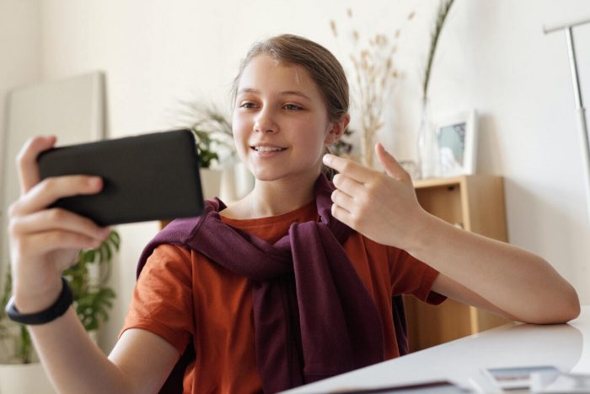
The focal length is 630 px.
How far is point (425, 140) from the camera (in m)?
2.400
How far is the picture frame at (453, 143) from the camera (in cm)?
236.9
